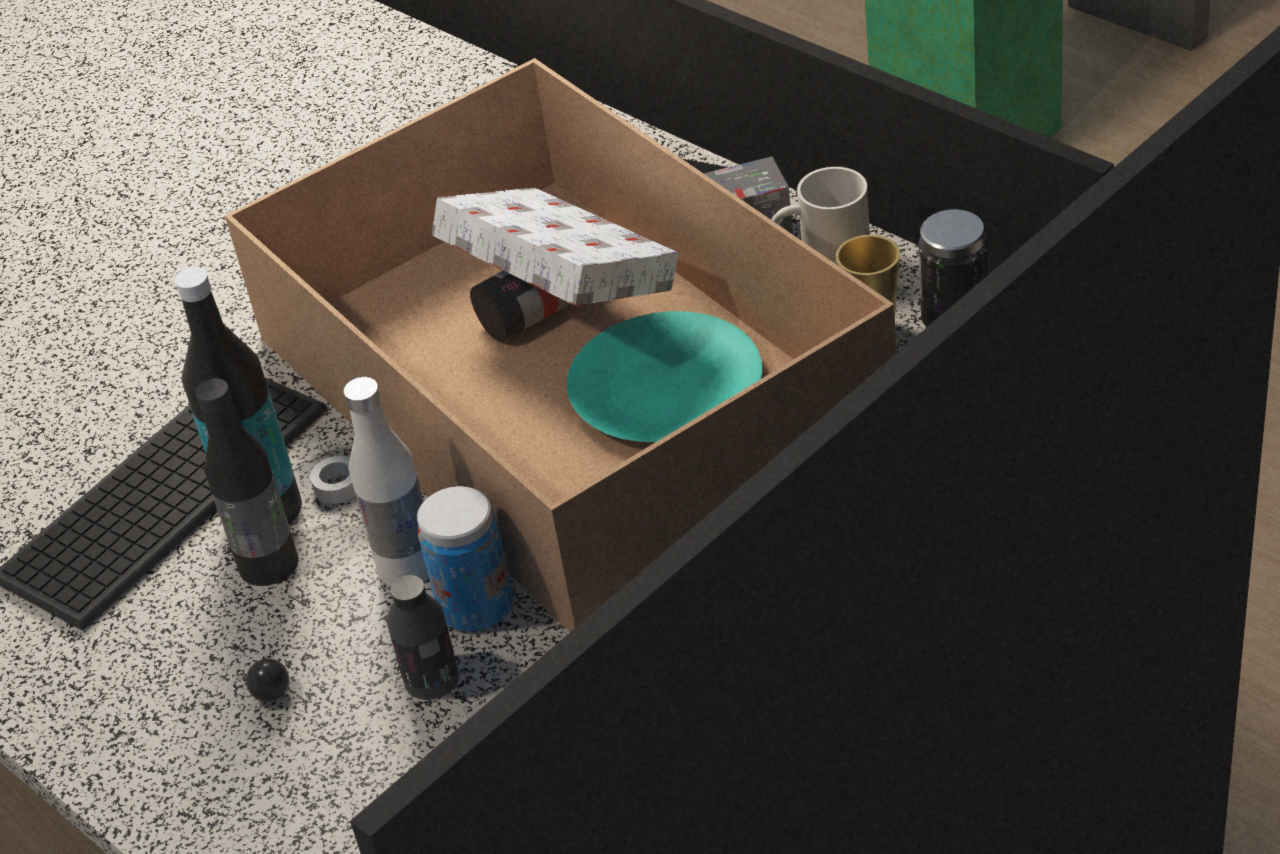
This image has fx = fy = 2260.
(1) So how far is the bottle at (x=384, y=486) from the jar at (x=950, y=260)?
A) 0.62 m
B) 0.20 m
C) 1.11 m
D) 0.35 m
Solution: A)
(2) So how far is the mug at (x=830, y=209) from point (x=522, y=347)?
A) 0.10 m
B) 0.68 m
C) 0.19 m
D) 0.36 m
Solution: D)
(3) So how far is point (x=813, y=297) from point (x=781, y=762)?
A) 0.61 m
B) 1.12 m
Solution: A)
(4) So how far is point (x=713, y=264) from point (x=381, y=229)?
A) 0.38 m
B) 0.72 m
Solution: A)
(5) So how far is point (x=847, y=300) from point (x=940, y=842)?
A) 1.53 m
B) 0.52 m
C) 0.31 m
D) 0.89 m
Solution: B)
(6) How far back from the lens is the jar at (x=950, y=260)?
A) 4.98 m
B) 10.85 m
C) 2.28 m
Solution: C)
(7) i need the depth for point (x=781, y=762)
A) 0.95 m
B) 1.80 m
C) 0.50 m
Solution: B)
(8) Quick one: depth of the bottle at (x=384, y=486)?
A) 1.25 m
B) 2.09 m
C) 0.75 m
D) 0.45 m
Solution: B)
